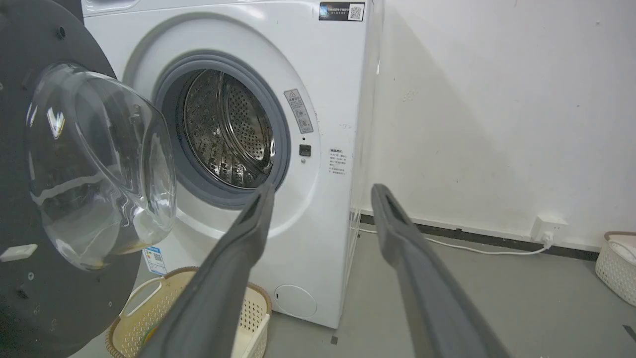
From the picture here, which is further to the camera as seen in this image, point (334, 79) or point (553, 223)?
point (553, 223)

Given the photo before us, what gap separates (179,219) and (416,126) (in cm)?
80.6

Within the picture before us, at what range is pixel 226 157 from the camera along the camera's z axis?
30.88 inches

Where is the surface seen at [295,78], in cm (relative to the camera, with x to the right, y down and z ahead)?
(-3.6, -16.7, 41.8)

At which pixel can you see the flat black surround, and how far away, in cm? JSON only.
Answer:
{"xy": [49, 308], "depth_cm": 23.2}

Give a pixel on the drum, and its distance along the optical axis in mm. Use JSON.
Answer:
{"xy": [224, 130], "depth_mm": 770}

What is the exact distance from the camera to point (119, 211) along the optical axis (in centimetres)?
30.6

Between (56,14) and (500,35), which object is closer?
(56,14)

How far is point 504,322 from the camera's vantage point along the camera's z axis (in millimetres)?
655

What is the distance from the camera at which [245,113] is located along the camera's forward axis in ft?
2.640

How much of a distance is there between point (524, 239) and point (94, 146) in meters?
1.257

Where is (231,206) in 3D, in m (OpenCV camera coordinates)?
(-0.200, 0.071, 0.574)

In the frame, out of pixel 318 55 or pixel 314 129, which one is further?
pixel 314 129

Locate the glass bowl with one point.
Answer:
(99,164)

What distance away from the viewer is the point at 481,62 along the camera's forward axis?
0.751m

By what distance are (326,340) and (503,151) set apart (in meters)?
0.823

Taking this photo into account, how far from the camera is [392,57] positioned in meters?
0.816

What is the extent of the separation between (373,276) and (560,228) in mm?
696

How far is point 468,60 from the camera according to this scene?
758 millimetres

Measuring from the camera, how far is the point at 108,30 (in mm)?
481
